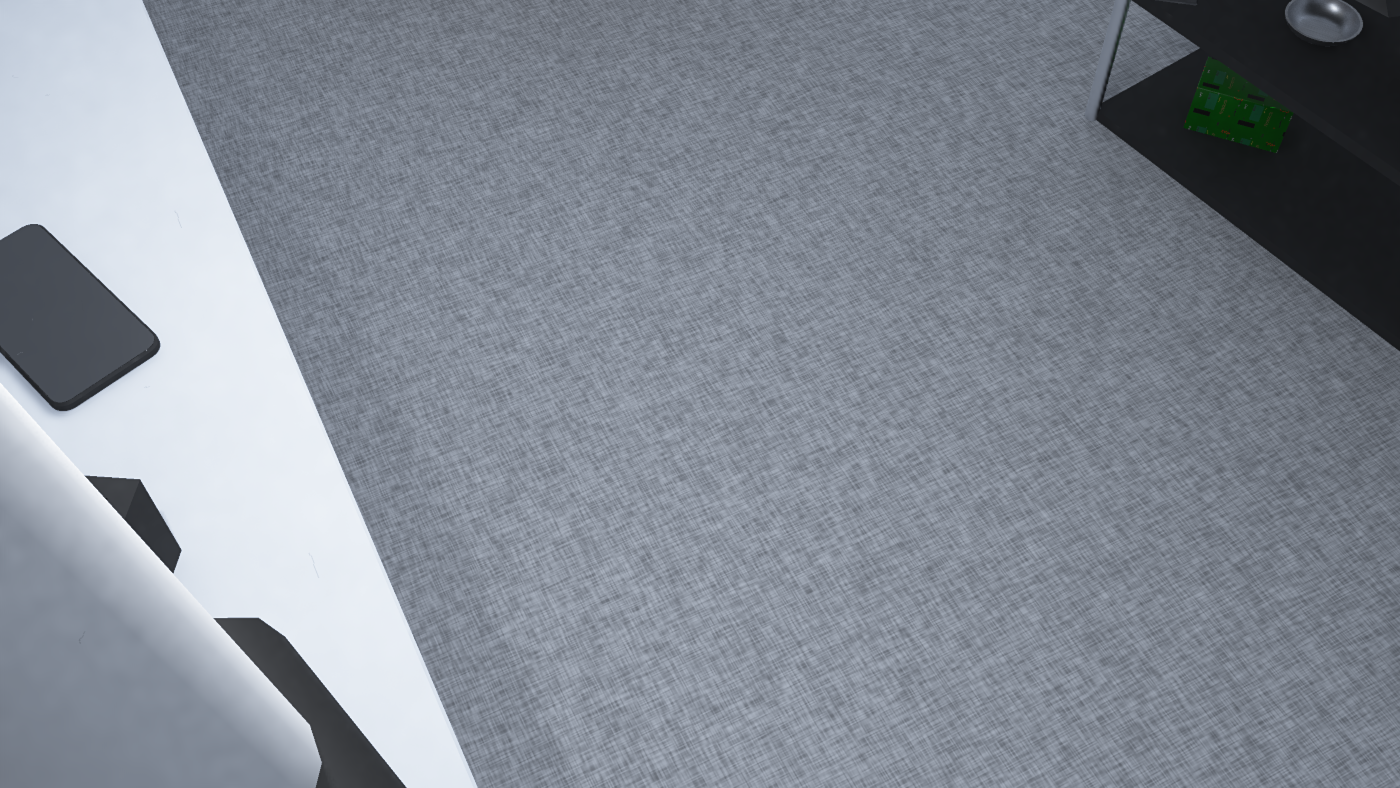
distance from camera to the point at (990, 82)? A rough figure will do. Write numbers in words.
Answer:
seven feet
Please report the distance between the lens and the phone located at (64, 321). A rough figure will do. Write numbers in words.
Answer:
three feet
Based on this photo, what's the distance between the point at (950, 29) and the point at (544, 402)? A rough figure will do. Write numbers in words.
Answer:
three feet
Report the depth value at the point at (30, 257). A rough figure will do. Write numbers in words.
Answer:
three feet
